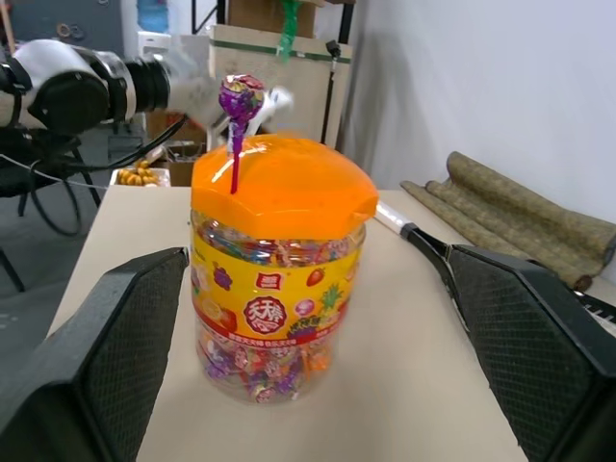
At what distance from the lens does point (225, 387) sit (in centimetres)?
32.9

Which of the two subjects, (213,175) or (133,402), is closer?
(133,402)

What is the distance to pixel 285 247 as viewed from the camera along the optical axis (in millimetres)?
253

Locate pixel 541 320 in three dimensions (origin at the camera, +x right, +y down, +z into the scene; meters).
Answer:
(0.042, 0.016, 0.064)

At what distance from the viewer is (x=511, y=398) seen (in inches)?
2.86

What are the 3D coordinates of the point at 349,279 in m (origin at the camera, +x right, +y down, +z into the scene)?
(0.039, 0.038, 0.298)

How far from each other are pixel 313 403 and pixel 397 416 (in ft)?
0.253

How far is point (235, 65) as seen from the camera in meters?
1.096

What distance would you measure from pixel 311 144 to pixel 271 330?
154 mm

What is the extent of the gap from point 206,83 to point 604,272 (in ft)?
2.214

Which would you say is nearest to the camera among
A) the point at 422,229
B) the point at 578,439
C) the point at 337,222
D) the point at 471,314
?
the point at 578,439

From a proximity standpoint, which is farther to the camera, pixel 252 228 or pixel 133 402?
pixel 252 228

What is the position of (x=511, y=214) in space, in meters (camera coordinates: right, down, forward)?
(0.408, -0.032, 0.722)

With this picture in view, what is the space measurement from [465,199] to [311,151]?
59.2cm

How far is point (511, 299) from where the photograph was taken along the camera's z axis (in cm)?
7.3

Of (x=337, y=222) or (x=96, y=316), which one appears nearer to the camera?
(x=96, y=316)

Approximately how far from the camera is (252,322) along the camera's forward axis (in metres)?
0.276

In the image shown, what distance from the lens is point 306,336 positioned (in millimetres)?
294

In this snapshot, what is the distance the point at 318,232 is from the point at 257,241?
0.040 metres

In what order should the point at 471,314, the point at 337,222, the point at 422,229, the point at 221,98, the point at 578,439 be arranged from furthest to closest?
the point at 422,229 → the point at 337,222 → the point at 221,98 → the point at 471,314 → the point at 578,439

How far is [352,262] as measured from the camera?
288 mm

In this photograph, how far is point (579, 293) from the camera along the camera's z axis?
0.538 m

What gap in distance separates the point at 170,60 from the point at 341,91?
90.1 centimetres
